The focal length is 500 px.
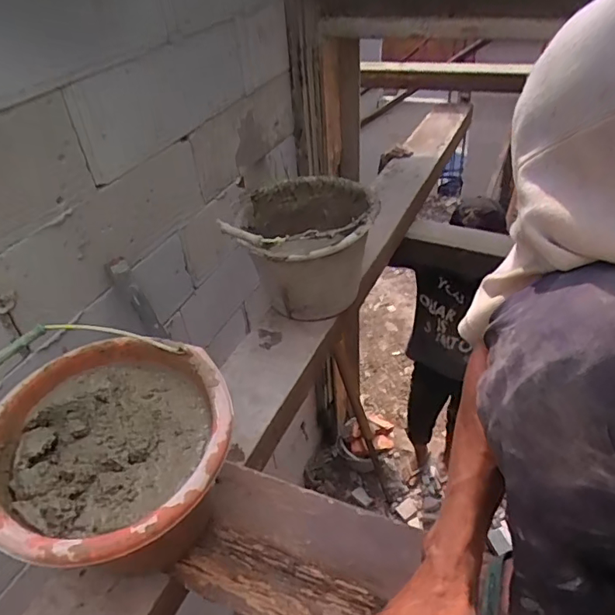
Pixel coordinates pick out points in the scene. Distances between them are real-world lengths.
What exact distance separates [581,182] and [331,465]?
2.51 m

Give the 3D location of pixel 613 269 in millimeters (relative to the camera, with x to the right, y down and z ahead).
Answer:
(146, -18, 237)

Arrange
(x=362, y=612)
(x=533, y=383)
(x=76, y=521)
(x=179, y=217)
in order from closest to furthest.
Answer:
(x=533, y=383) → (x=76, y=521) → (x=362, y=612) → (x=179, y=217)

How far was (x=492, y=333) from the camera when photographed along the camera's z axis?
0.27m

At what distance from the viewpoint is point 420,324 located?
6.626 feet

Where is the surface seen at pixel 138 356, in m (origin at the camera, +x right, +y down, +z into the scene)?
(-0.221, 0.065, 0.652)

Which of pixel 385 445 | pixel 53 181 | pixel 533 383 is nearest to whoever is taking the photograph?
pixel 533 383

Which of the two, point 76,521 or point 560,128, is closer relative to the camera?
point 560,128

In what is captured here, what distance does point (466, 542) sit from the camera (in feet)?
1.24

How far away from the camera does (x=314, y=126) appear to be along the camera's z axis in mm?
2046

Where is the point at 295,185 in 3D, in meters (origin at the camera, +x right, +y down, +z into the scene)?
(-0.025, -0.252, 1.024)

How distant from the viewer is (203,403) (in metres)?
0.60

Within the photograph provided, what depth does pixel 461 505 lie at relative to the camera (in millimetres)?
396

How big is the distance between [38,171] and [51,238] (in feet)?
0.38

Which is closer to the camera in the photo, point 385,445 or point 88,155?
point 88,155

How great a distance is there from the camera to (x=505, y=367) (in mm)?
251

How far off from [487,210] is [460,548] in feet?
4.40

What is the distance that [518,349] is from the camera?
0.800 feet

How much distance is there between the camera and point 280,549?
62.3cm

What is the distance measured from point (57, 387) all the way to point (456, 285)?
1.45 meters

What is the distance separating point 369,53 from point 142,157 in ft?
5.62

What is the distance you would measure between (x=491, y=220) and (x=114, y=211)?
109.1 centimetres

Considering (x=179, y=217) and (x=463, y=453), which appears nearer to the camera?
(x=463, y=453)
